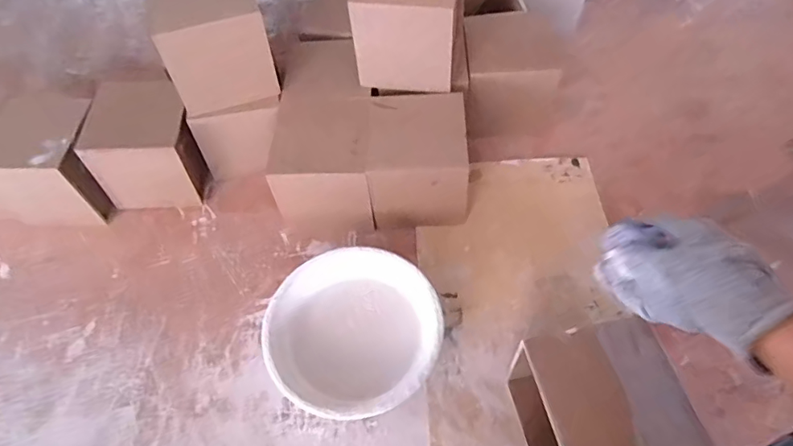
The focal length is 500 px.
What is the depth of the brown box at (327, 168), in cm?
59.7
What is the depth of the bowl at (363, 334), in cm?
50.6
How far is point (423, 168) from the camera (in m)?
0.53
